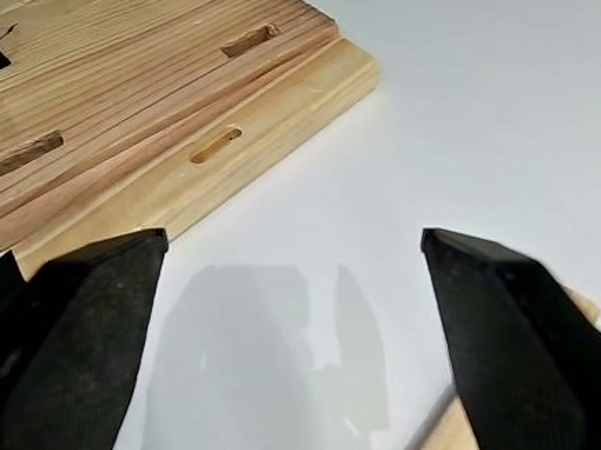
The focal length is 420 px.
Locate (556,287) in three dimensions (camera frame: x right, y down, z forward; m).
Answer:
(0.041, 0.010, 0.066)

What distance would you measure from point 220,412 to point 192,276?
0.06 meters

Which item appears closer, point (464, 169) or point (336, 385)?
point (336, 385)

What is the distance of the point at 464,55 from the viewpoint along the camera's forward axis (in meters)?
0.26

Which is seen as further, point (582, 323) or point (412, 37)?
point (412, 37)

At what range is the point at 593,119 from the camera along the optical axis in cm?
22.3

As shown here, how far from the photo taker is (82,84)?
0.734 ft

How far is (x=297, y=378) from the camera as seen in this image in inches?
6.41

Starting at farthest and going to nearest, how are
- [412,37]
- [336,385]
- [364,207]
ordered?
1. [412,37]
2. [364,207]
3. [336,385]

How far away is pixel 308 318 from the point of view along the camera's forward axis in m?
0.17

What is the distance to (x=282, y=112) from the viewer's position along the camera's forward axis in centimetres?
21.0

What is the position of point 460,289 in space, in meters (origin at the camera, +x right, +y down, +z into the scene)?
(0.032, 0.013, 0.083)

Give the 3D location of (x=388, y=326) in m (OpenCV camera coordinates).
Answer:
(0.036, 0.041, 0.171)

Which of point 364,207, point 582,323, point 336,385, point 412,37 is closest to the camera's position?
point 582,323

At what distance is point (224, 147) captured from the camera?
200mm

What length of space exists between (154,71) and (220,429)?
0.590 feet

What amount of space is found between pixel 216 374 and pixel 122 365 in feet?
0.30

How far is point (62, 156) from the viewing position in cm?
19.6

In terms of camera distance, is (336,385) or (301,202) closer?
(336,385)

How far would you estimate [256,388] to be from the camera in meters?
0.16

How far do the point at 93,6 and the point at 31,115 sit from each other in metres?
0.10

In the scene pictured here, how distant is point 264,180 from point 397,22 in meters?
0.16

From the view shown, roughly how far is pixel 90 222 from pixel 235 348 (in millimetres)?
81
